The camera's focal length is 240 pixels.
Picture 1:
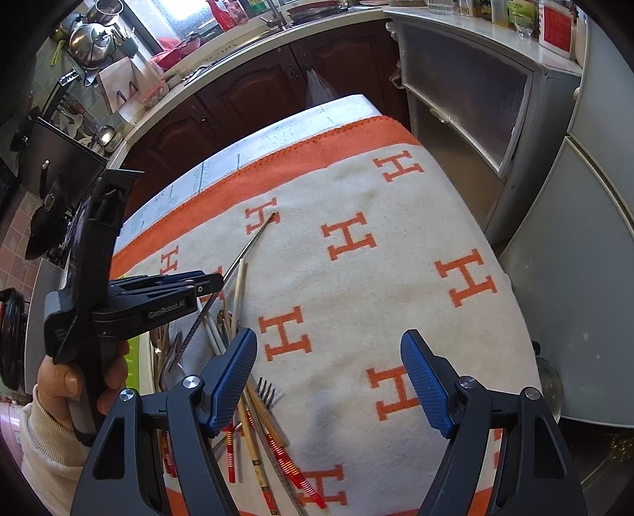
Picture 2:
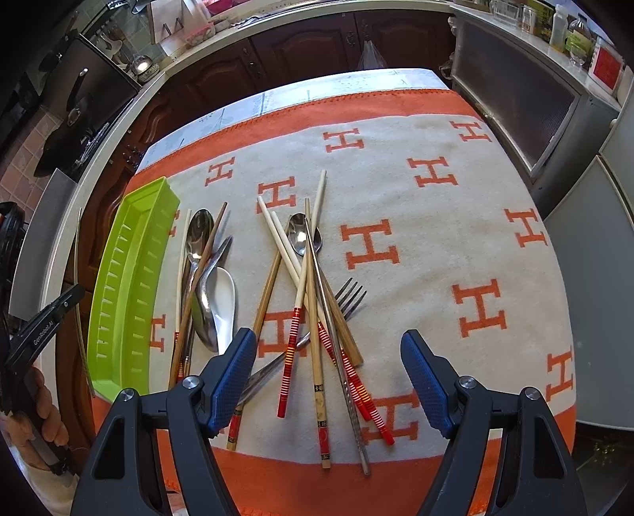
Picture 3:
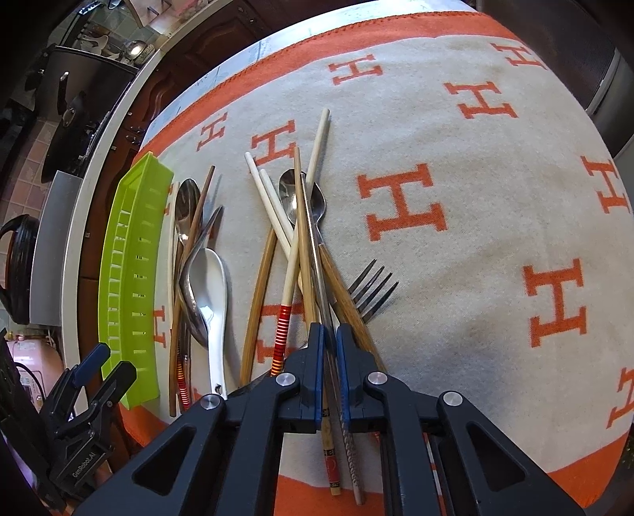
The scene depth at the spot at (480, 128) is 118 mm.
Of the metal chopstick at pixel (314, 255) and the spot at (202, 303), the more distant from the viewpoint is the spot at (202, 303).
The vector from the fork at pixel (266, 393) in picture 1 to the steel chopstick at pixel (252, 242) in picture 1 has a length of 165 mm.
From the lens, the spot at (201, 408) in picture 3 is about 60 mm away.
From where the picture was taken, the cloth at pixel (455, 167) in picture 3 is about 124 mm away.
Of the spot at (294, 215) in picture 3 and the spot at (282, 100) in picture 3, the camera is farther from the spot at (282, 100) in picture 3.
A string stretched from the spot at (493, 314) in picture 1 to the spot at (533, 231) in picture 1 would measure 474 mm.
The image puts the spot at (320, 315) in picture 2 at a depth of 194 mm.
